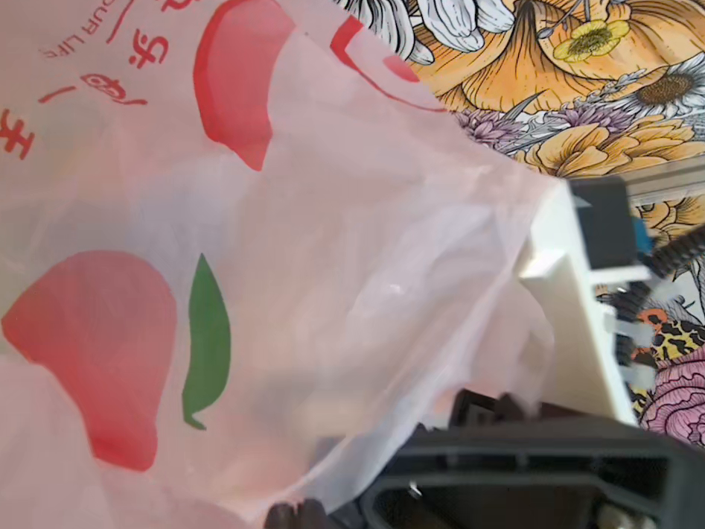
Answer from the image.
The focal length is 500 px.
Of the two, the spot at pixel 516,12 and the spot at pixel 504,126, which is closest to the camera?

spot at pixel 516,12

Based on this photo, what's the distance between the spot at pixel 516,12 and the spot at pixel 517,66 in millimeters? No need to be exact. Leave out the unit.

82

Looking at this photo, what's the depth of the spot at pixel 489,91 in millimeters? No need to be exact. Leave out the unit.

601

